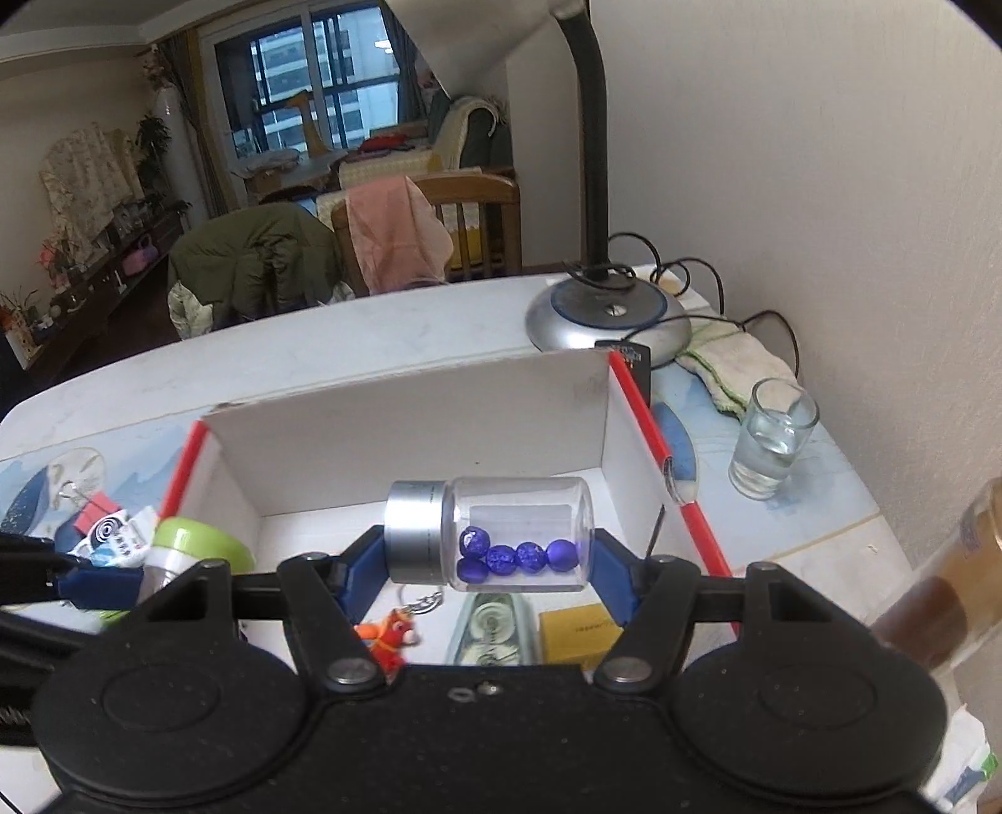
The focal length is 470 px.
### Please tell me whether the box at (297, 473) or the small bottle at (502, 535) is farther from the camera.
I think the box.

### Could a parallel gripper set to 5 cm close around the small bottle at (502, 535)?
yes

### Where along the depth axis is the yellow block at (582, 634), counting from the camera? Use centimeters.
It's 22.9 cm away.

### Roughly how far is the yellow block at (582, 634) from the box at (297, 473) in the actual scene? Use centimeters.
Close to 22.3 cm.

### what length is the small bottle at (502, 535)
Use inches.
Roughly 2.3 in at its longest.

